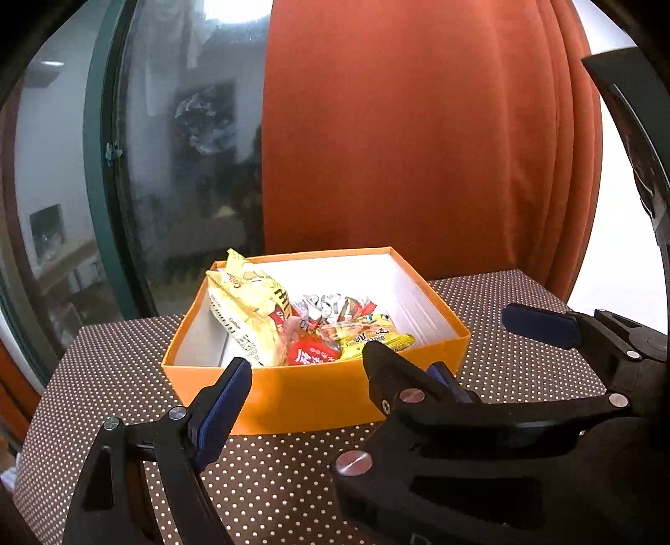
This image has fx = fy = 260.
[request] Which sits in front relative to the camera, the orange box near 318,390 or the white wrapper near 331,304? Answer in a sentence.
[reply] Between the orange box near 318,390 and the white wrapper near 331,304, the lens is nearest to the orange box.
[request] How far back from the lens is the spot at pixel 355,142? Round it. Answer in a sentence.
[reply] As far as I can tell, the spot at pixel 355,142 is 15 inches from the camera.
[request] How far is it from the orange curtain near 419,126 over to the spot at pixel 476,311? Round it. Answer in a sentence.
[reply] A string stretched from the orange curtain near 419,126 to the spot at pixel 476,311 would measure 15 inches.
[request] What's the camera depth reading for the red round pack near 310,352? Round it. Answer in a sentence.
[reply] The range from the camera to the red round pack near 310,352 is 11 inches.
